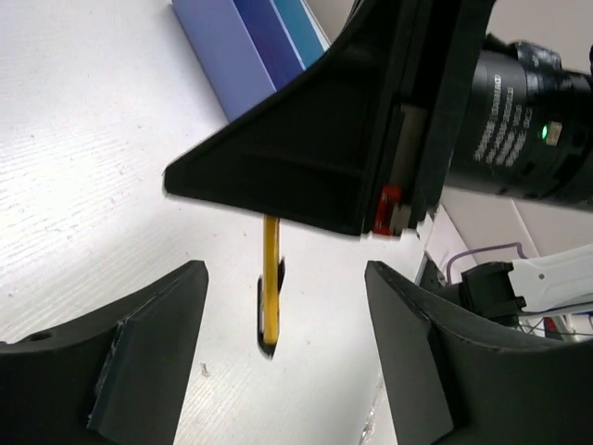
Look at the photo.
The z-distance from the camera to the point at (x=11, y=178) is 22.4 centimetres.
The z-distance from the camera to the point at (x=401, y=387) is 9.9 centimetres.
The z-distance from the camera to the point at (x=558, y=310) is 44.0 centimetres.
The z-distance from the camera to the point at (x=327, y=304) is 40.4 centimetres.
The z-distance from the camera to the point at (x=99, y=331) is 7.7 centimetres.
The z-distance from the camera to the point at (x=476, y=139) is 13.6 centimetres.
